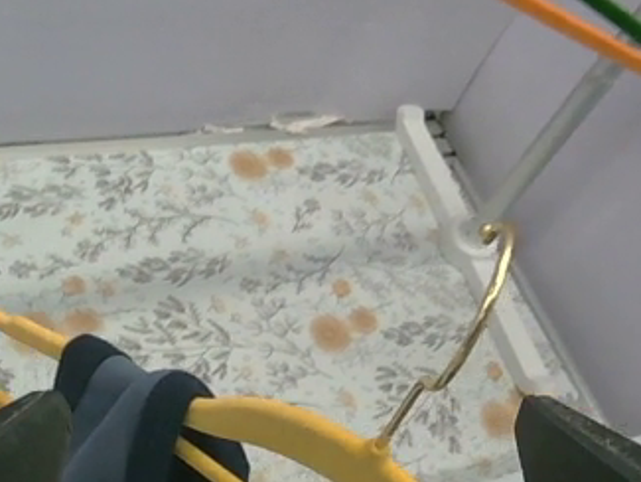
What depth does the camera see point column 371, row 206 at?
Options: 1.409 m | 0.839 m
0.839 m
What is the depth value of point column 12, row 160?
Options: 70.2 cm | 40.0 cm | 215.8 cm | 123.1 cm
70.2 cm
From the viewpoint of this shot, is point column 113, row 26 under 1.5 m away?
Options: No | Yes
Yes
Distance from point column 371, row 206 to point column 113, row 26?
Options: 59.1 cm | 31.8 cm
31.8 cm
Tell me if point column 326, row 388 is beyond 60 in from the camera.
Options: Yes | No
No
